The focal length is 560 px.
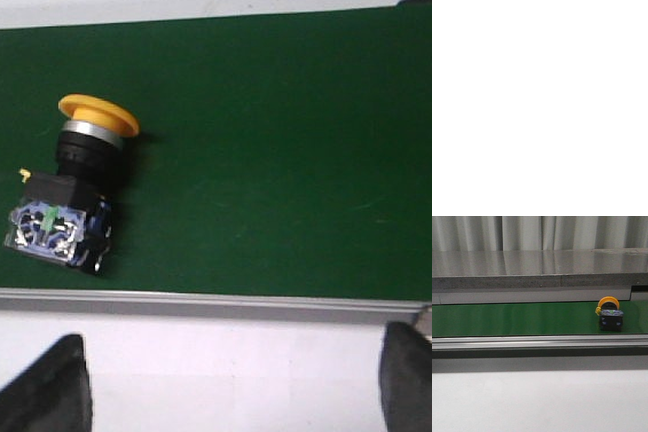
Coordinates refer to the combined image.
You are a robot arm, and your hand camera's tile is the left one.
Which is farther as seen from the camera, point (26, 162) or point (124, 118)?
point (26, 162)

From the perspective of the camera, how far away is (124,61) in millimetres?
300

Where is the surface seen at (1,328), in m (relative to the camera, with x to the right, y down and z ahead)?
(-0.129, 0.068, 0.346)

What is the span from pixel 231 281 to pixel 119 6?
0.822ft

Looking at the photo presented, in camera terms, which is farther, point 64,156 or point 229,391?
point 229,391

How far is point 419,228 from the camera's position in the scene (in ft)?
0.796

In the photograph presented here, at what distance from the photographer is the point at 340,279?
242 mm

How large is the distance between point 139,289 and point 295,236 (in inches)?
2.97

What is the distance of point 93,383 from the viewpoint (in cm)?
32.4

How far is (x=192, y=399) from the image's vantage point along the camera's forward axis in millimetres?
309

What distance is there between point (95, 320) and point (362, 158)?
18.3 centimetres

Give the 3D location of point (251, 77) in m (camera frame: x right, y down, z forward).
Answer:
(0.018, -0.070, 0.283)

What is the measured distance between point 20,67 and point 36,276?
0.391ft

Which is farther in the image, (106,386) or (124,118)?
(106,386)

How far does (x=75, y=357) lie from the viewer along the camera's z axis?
0.341ft

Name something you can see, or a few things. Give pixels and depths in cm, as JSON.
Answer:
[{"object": "belt", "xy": [347, 150], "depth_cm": 26.1}, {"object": "button", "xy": [72, 190], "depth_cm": 24.8}]

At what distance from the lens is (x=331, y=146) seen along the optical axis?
26.3 centimetres

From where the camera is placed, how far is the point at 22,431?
8.3 centimetres
